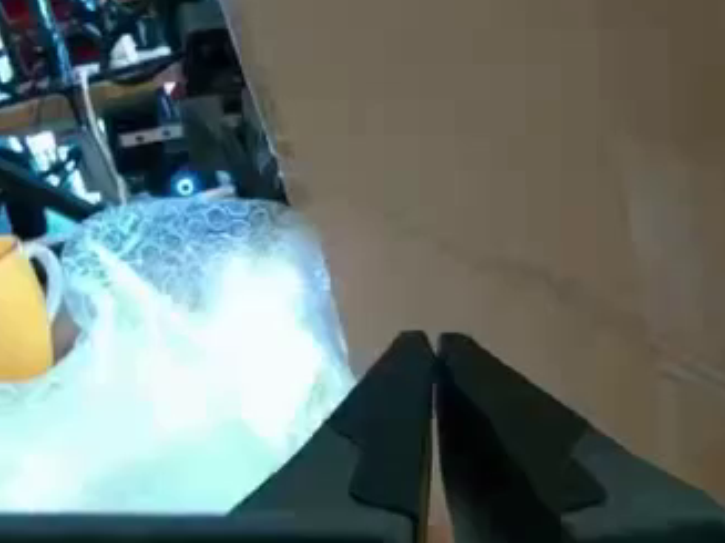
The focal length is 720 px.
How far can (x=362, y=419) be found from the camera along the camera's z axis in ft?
0.247

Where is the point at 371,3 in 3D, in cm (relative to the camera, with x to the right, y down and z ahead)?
(0.2, -6.0, 15.9)

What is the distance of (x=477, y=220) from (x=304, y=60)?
3.23 inches

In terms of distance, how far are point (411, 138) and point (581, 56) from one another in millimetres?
67

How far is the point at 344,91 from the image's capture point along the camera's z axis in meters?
0.189

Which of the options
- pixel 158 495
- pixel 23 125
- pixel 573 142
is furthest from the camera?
pixel 23 125

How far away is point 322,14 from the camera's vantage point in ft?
0.605

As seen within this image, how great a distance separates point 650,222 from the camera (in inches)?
4.09

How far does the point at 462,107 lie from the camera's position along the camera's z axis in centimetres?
14.1

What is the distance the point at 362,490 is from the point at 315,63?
157 mm

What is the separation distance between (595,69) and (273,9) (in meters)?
0.134

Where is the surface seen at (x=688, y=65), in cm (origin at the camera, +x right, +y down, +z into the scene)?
(4.0, -2.5, 8.6)

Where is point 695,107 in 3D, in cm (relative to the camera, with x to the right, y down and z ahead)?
(4.2, -2.1, 8.8)

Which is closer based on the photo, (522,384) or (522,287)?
(522,384)

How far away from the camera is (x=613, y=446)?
69 mm

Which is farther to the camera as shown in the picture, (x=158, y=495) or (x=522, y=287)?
(x=158, y=495)

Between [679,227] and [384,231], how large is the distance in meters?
0.113

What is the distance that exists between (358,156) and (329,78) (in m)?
0.022

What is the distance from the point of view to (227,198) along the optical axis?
0.557m

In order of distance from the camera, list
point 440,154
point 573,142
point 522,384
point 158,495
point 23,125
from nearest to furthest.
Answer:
1. point 522,384
2. point 573,142
3. point 440,154
4. point 158,495
5. point 23,125

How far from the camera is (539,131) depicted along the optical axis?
0.120m

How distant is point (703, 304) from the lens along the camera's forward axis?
0.331 ft

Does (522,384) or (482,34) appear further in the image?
(482,34)
